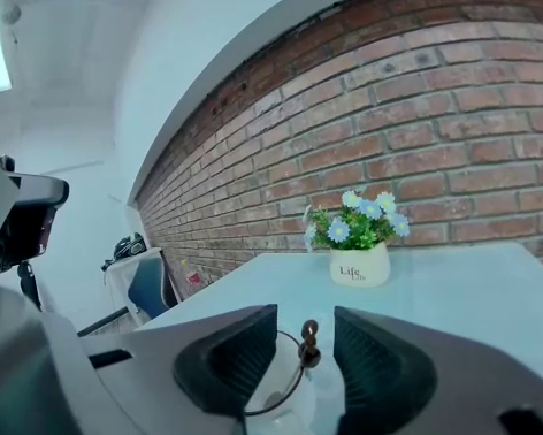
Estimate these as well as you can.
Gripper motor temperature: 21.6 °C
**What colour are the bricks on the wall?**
The bricks are reddish-brown.

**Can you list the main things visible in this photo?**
In view are a brick wall, a white table, a potted plant with flowers, a blue chair, and the dark fingers of a gripper.

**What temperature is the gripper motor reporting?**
The gripper motor is reporting 21.6 °C.

**Could you estimate how far the spot at <377, 247> is from the camera?**
26.3 centimeters

**Estimate the camera's range to the small pot at <360, 265>.**
27.1 centimeters

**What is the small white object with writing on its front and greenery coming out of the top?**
It is a flower pot.

